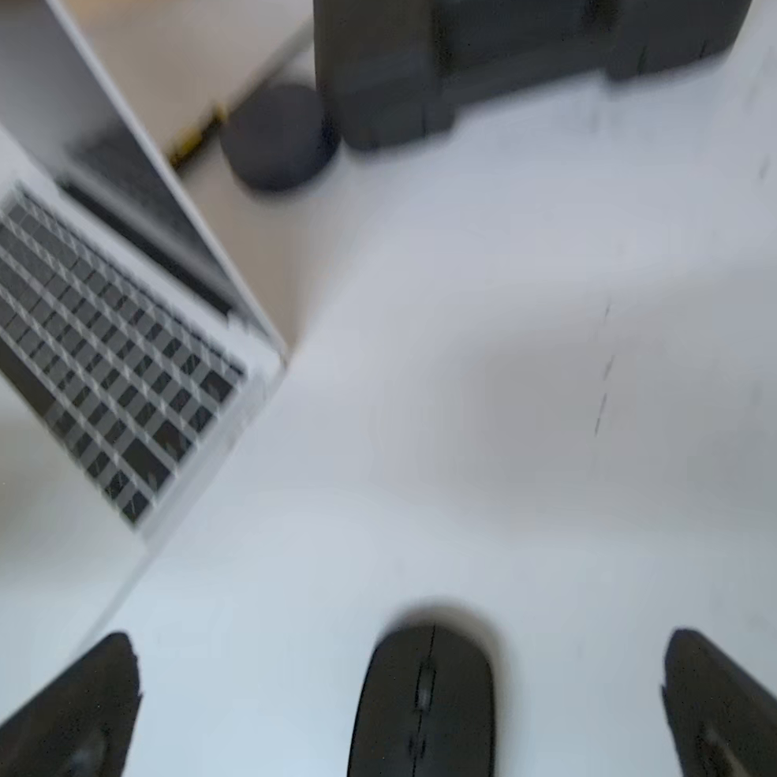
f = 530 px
Operator: Check whether the end effector's approach axis comes within 5 centimetres of the black mouse at (423, 726). Write 1 for yes and 0 for no.
Robot: 0
Operator: Is the silver laptop at (92, 289) positioned less than 20 centimetres from the arm's fingertips? Write 1 for yes and 0 for no.
Robot: 0
Operator: For the tool to point directly at the black plastic case at (476, 1), does it move up or down in the camera picture? Tell me briefly.
Robot: Move up in the image.
Operator: To grab the black plastic case at (476, 1), do I steer left or right? Tell me briefly.
Robot: Right.
Operator: Going 12 centimetres along the direction the fingers point: short of the black plastic case at (476, 1) still? Write 1 for yes and 0 for no.
Robot: 1
